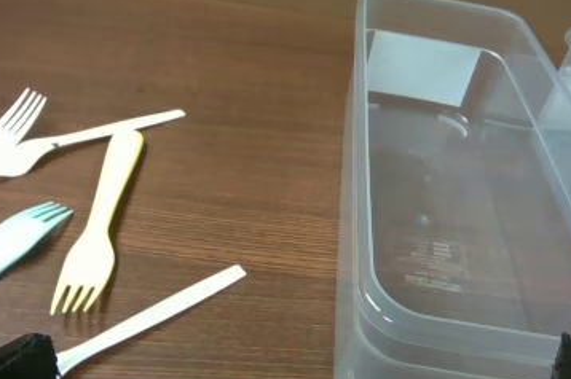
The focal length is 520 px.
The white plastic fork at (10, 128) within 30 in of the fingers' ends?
yes
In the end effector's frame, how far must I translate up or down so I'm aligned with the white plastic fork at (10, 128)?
down: 2.2 in
